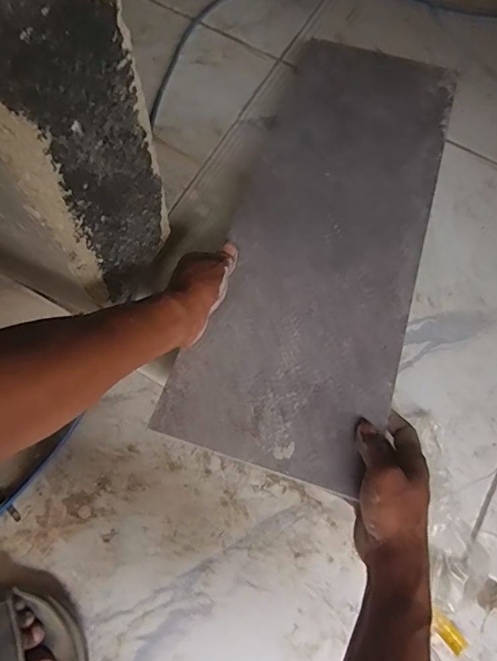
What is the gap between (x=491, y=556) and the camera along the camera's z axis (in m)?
0.522

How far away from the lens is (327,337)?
48.7 centimetres

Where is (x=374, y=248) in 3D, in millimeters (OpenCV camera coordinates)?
(140, -91, 538)

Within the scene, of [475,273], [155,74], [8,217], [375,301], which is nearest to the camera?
[8,217]

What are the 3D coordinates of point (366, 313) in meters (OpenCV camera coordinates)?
(0.122, -0.018, 0.501)

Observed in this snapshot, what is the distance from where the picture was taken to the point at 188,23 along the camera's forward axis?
737mm

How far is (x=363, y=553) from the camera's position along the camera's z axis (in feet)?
1.278

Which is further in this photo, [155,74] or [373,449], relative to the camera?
[155,74]

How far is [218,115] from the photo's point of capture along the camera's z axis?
2.267 ft

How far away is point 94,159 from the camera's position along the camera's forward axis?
337 millimetres

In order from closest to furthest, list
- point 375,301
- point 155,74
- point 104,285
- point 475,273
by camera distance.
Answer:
point 104,285 → point 375,301 → point 475,273 → point 155,74

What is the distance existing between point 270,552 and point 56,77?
1.576ft

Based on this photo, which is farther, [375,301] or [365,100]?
[365,100]

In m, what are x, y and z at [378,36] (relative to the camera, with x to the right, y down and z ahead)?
(0.200, -0.453, 0.751)

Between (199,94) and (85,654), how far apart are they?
2.308 ft

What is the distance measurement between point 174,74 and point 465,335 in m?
0.545

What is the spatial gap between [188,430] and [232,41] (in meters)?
0.602

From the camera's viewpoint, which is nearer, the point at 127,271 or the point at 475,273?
the point at 127,271

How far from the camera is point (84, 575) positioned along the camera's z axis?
51.2 cm

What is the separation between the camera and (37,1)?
230mm

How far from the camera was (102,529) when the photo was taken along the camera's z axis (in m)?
0.528

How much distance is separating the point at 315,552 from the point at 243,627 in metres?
0.107

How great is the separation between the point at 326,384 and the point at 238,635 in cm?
28.2
